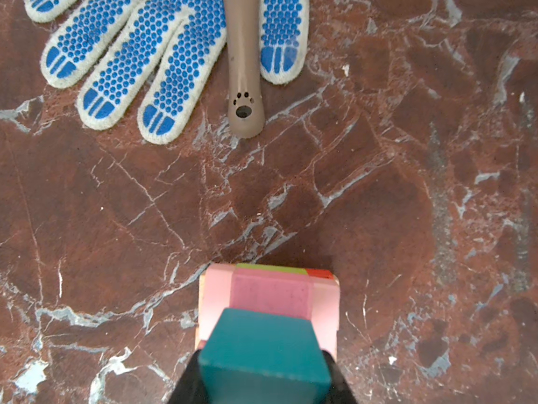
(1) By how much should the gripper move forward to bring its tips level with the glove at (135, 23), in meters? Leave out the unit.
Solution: 0.152
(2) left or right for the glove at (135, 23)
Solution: left
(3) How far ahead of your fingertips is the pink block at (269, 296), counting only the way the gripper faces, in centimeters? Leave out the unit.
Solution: 2.8
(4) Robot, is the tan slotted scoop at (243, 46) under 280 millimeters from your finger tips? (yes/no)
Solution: Yes
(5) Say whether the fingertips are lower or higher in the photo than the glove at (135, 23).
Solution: Lower
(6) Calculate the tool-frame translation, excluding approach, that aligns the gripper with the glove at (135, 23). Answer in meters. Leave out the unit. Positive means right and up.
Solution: (-0.072, 0.082)
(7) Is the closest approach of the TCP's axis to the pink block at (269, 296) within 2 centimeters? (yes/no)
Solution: Yes
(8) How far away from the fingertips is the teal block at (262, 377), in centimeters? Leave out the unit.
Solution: 2.0
